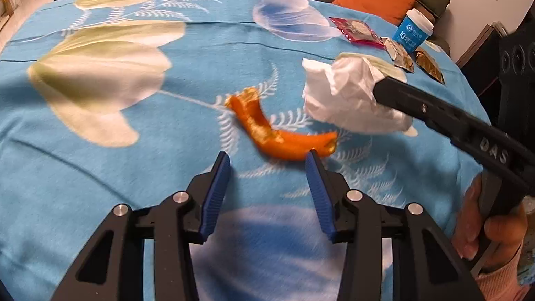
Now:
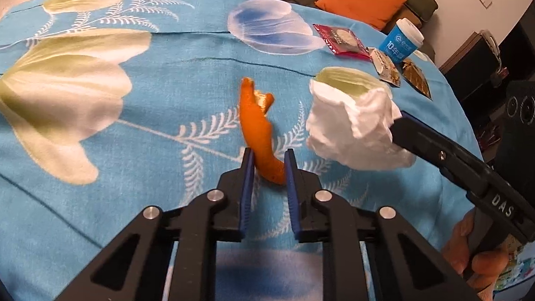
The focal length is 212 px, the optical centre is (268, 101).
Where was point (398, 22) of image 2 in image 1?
[408, 12]
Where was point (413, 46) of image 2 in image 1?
[423, 35]
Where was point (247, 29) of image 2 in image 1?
[271, 20]
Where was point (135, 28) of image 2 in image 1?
[169, 19]
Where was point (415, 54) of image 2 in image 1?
[427, 44]
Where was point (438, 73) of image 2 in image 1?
[452, 64]
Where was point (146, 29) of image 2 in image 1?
[180, 20]
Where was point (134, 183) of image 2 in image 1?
[173, 143]
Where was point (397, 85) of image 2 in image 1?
[411, 70]
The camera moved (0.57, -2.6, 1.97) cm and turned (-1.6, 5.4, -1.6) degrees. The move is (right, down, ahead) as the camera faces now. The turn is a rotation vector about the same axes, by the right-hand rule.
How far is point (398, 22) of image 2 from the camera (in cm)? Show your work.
In image 1: (408, 12)
Lens distortion: too large to triangulate
Depth by eye ≈ 28.8 cm
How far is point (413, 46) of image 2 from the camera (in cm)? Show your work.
In image 1: (423, 35)
Lens distortion: too large to triangulate
Depth by eye ≈ 28.3 cm
